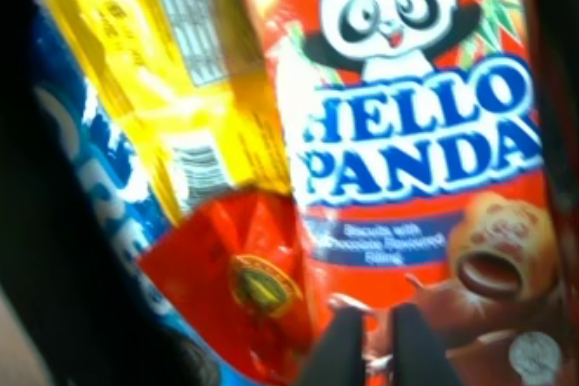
Q: Is the Hello Panda pack near (411, 129) within a radius of 4 inches around the gripper fingertips? Write 1 for yes and 0 for no.
A: 1
